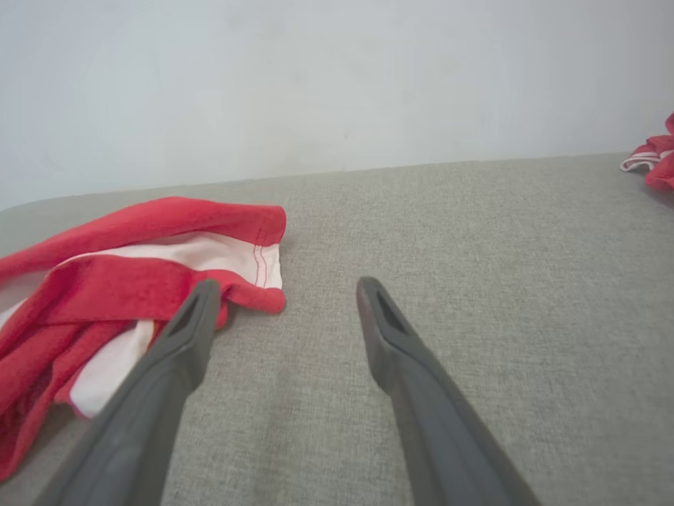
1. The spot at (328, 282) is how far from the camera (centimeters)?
About 21.3 cm.
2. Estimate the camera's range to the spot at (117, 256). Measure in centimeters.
About 16.4 cm.
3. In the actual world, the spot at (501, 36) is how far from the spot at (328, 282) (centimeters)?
About 40.1 cm.
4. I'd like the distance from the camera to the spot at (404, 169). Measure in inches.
About 14.6 in.
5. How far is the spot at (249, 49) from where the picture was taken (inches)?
About 18.7 in.
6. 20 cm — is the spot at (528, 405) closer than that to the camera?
Yes.
